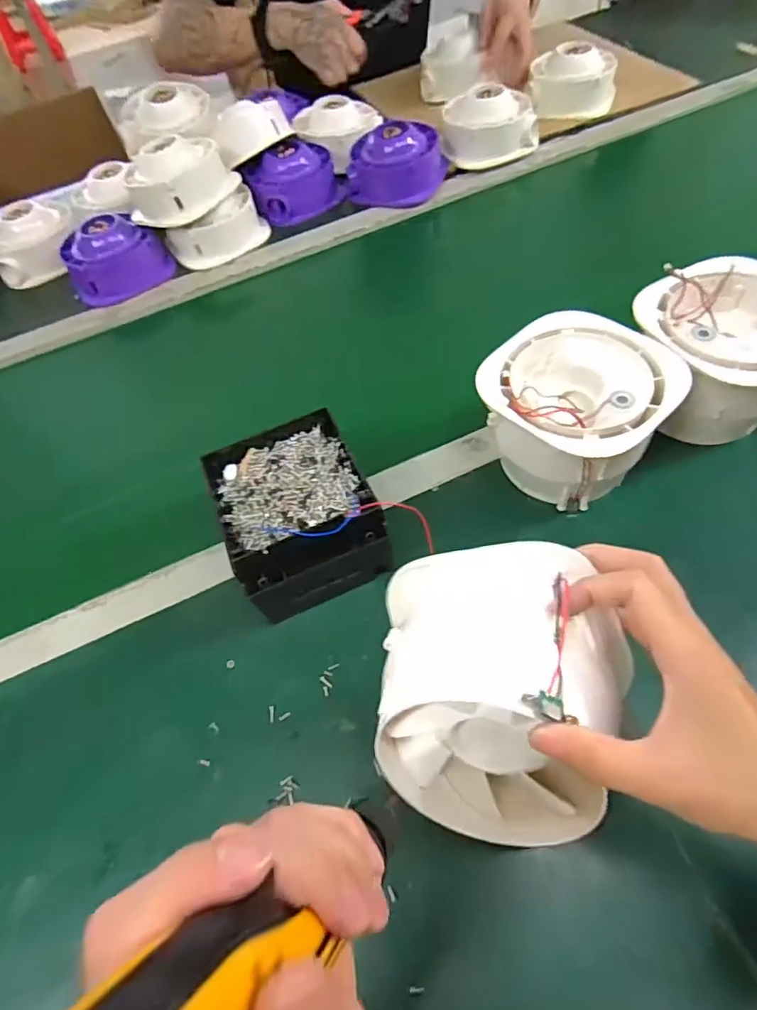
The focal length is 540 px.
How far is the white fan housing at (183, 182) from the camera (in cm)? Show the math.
Edge pixels: (125, 182), (239, 182)
Actual size ≈ 15.2 cm
Size in pixels = 239 - 125 = 114 px
Depth = focal length * actual size / size in pixels = 540 * 15.2 / 114 = 72.0 cm
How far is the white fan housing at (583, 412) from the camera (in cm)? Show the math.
Edge pixels: (635, 330), (517, 488)
Actual size ≈ 17.0 cm
Size in pixels = sqrt((635 - 517)^2 + (488 - 330)^2) = 197 px
Depth = focal length * actual size / size in pixels = 540 * 17.0 / 197 = 46.6 cm
